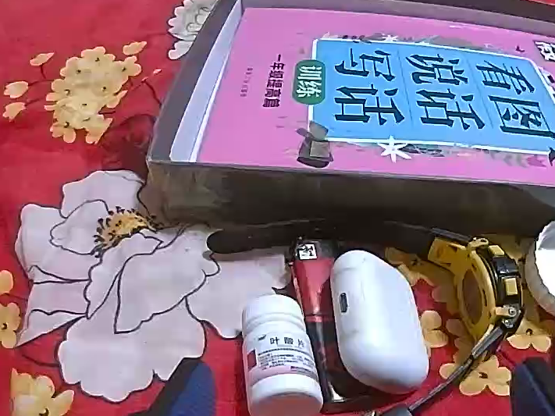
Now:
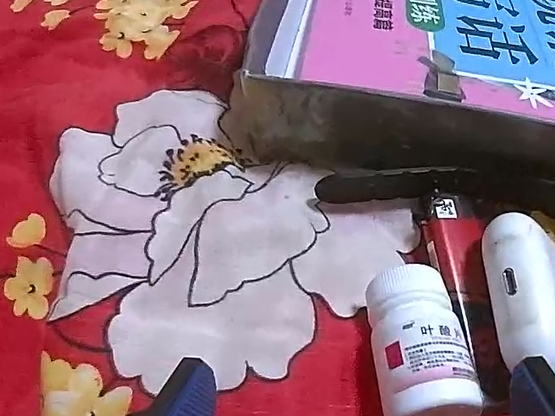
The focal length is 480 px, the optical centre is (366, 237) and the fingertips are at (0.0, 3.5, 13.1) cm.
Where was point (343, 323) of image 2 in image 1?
[227, 343]
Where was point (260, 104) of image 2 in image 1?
[163, 182]
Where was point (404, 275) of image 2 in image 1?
[265, 302]
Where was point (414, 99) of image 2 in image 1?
[282, 170]
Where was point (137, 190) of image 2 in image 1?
[78, 249]
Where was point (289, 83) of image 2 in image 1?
[182, 165]
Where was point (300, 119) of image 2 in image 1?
[195, 191]
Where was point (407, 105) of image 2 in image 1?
[277, 174]
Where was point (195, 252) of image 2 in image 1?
[118, 293]
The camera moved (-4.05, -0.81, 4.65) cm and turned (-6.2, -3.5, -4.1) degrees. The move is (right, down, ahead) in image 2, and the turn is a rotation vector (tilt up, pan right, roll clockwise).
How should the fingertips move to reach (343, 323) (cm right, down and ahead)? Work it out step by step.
Match in image 1: (227, 343)
Lens distortion: too large to triangulate
Estimated depth ≈ 14.6 cm
Right of the camera = (x - centre x) * depth / focal length = (343 - 366) * 14.6 / 480 = -0.7 cm
Down from the camera = (y - centre y) * depth / focal length = (323 - 237) * 14.6 / 480 = 2.6 cm
Offset = (right, down, depth) - fingertips = (-0.7, 2.6, 14.6) - (0.0, 3.5, 13.1) = (-0.7, -0.9, 1.5) cm
Between the fingers? no
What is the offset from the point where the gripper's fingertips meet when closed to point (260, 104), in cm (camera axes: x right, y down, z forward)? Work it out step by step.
Match in image 1: (163, 182)
Lens distortion: too large to triangulate
Estimated depth ≈ 15.5 cm
Right of the camera ≈ -3.6 cm
Down from the camera ≈ -4.5 cm
Offset = (right, down, depth) - fingertips = (-3.6, -4.5, 15.5) - (0.0, 3.5, 13.1) = (-3.6, -8.0, 2.4) cm
Between the fingers? no
